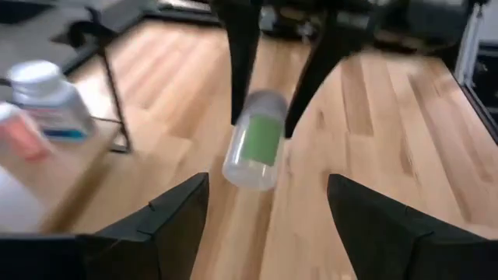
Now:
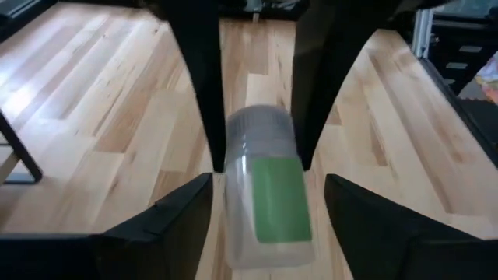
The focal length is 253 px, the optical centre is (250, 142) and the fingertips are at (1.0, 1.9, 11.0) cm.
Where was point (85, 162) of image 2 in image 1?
[161, 143]
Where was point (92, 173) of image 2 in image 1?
[166, 151]
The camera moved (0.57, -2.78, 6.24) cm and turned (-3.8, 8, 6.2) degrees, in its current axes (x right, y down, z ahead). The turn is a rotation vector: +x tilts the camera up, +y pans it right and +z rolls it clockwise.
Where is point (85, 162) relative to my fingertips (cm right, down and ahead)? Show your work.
In image 1: (161, 143)
Lens distortion: small
With the camera's turn undone = (161, 143) rotated by (3.8, -8, -6.2) degrees = (119, 138)
Shift in x = 119 - 85 = 34 px
Pixels from centre = 119 - 250 = -131 px
Depth = (focal length * move right - pixels from centre * move ahead) / shift = (253 * 0.57 - (-131) * 6.24) / 34 = (144.21 - (-817.44)) / 34 = 961.65 / 34 = 28.3 cm
Right of the camera ~ -18.6 cm
Down from the camera ~ 2.3 cm
Offset = (right, down, depth) - fingertips = (-18.6, 2.3, 28.3) - (1.0, 1.9, 11.0) = (-19.6, 0.4, 17.3) cm
Between the fingers? no
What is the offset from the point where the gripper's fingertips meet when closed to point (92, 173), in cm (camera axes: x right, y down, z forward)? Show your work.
In image 1: (166, 151)
Lens distortion: small
With the camera's turn undone = (166, 151) rotated by (3.8, -8, -6.2) degrees = (125, 146)
Shift in x = 125 - 92 = 33 px
Pixels from centre = 125 - 250 = -125 px
Depth = (focal length * move right - pixels from centre * move ahead) / shift = (253 * 0.57 - (-125) * 6.24) / 33 = (144.21 - (-780)) / 33 = 924.21 / 33 = 28.0 cm
Right of the camera = (x - centre x) * depth / focal length = (92 - 250) * 28.0 / 253 = -17.5 cm
Down from the camera = (y - centre y) * depth / focal length = (173 - 142) * 28.0 / 253 = 3.4 cm
Offset = (right, down, depth) - fingertips = (-17.5, 3.4, 28.0) - (1.0, 1.9, 11.0) = (-18.5, 1.5, 17.0) cm
Between the fingers? no
